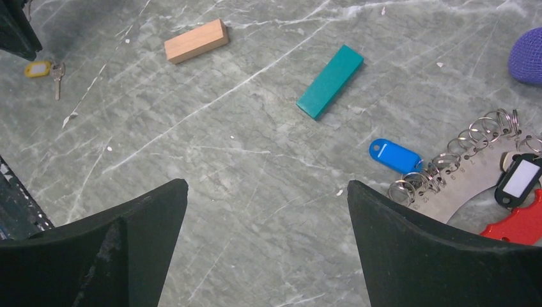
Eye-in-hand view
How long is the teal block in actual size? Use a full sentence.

In the real world, the longest dimension of the teal block is about 0.076m.

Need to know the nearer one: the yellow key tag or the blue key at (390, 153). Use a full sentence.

Between the blue key at (390, 153) and the yellow key tag, the nearer to the camera turns out to be the blue key.

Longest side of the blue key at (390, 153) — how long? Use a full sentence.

Judging from the image, the blue key at (390, 153) is about 0.049m long.

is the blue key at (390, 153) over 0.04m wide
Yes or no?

no

